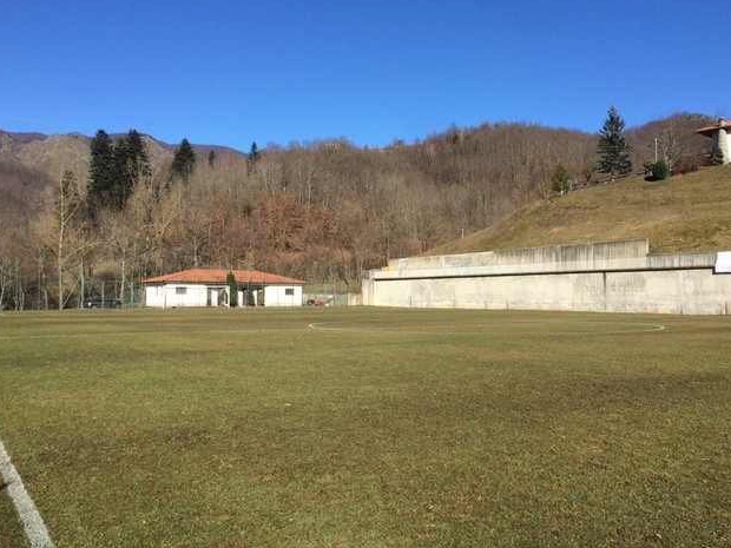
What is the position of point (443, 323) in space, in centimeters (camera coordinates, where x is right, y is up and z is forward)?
(422, -266, 3171)

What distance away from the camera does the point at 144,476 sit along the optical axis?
5.68 metres

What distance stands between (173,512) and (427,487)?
2.13 metres

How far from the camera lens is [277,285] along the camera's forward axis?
80154 mm

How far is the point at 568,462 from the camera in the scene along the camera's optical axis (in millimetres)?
5905

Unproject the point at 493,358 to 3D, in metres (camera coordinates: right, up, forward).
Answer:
(3.22, -2.14, 14.81)

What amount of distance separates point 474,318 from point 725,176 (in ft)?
158

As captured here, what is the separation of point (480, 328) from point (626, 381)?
16.2 metres

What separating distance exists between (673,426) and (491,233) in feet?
226

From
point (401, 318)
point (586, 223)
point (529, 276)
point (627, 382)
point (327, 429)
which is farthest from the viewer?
point (586, 223)

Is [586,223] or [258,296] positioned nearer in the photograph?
[586,223]

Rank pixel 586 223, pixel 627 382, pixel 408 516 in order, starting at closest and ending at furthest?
pixel 408 516
pixel 627 382
pixel 586 223

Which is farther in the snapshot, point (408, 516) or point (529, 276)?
point (529, 276)

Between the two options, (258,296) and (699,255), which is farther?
(258,296)

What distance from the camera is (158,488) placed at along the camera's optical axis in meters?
5.34

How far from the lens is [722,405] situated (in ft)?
28.0

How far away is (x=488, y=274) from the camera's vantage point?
55.0 metres

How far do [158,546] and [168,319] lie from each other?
36.9 meters

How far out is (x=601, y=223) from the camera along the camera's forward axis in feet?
199

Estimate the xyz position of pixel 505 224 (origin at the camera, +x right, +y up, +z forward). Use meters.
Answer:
(18.13, 6.41, 76.44)

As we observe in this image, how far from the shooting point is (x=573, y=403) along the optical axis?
29.2ft

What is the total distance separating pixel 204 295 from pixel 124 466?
2877 inches

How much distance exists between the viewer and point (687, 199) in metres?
63.2
